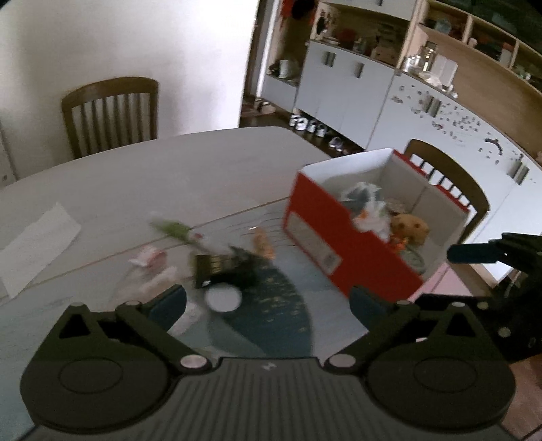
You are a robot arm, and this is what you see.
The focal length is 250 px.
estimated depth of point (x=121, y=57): 0.773 m
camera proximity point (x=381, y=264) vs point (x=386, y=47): point (x=381, y=264)
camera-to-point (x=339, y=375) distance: 0.053 m
